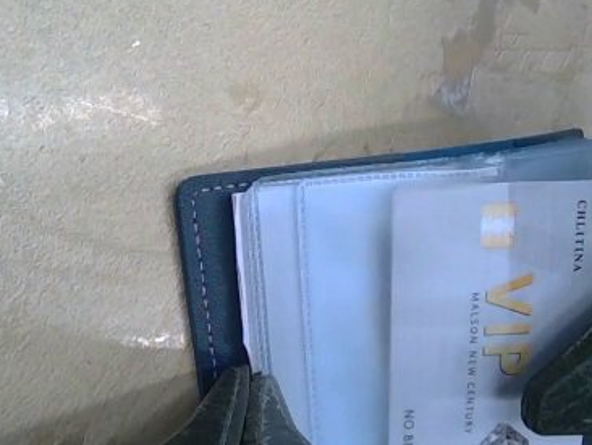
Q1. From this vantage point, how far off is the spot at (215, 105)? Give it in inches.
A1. 5.9 inches.

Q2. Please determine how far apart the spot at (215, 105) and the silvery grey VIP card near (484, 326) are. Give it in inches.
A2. 3.3 inches.

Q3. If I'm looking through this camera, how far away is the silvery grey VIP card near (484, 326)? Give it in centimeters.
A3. 15.3 centimeters.

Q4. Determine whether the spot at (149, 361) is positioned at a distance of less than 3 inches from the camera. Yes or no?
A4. No.

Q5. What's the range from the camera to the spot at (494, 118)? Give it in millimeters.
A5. 226 millimeters.

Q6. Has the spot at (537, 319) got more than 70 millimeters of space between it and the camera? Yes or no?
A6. Yes.

